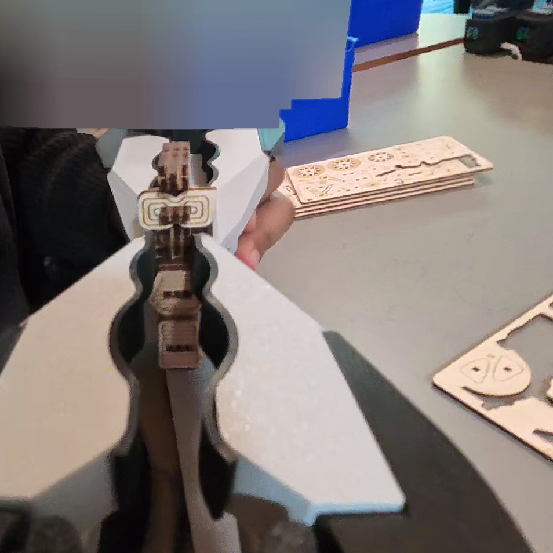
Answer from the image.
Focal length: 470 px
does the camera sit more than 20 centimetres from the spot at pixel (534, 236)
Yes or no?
Yes
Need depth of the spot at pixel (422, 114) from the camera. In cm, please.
63.5 centimetres
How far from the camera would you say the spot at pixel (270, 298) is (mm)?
105 millimetres
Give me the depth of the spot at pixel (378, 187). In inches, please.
17.8 inches
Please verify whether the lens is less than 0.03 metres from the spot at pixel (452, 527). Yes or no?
No
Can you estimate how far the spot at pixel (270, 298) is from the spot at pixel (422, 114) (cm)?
59.4 centimetres
